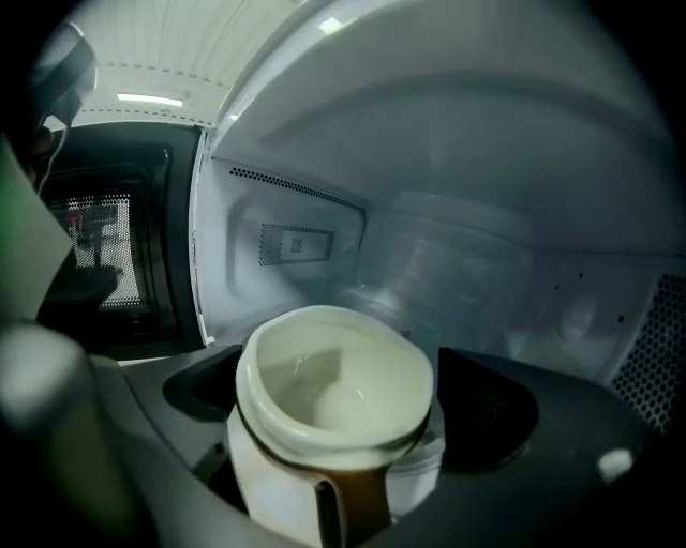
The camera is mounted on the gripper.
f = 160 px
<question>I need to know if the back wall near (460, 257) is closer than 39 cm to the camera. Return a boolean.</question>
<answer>true</answer>
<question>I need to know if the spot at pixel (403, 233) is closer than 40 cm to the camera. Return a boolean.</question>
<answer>true</answer>
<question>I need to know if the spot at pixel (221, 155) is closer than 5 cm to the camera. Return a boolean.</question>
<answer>false</answer>
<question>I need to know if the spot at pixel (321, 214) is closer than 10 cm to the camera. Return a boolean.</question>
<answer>false</answer>
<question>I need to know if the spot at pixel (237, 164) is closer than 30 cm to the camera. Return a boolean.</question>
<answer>true</answer>
